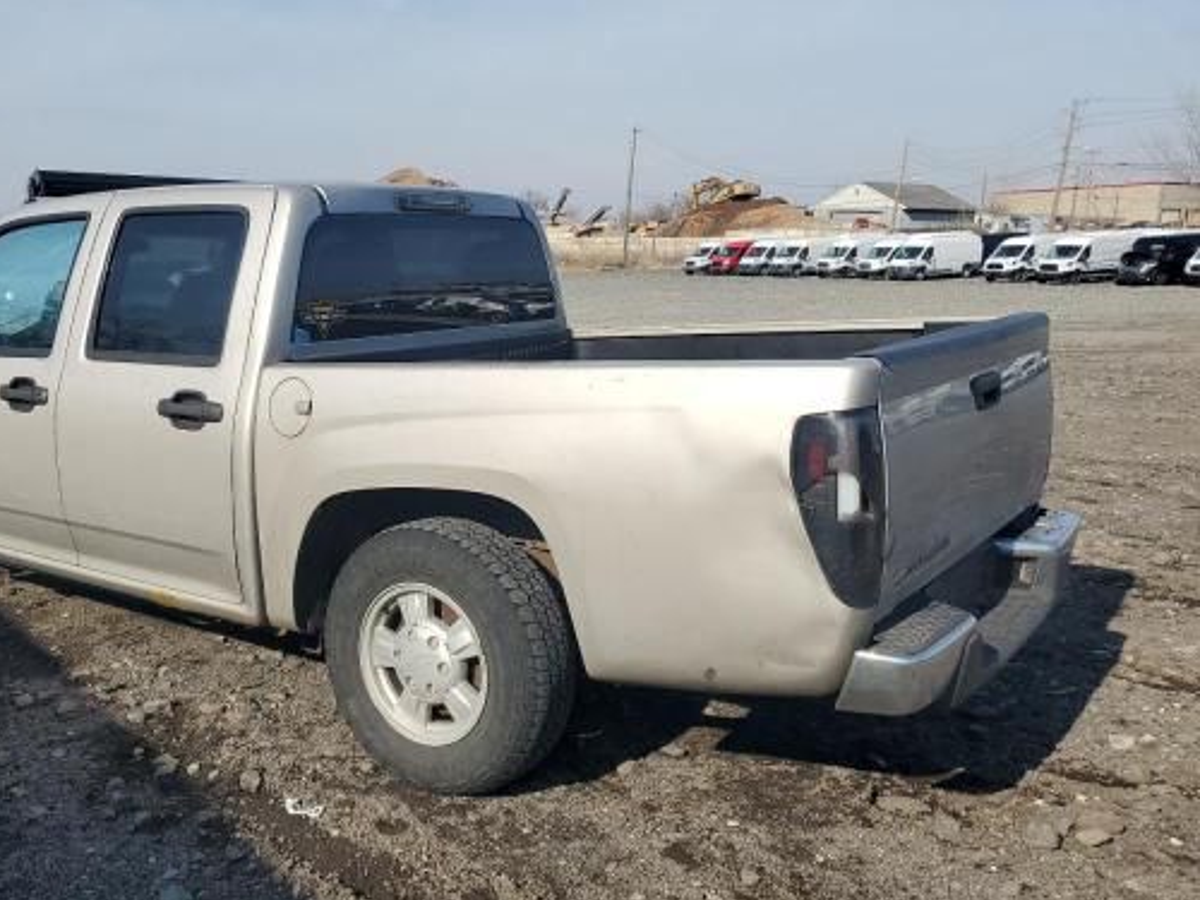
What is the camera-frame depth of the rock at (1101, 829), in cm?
353.9
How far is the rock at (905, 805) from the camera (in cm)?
371.6
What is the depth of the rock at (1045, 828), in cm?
353.1
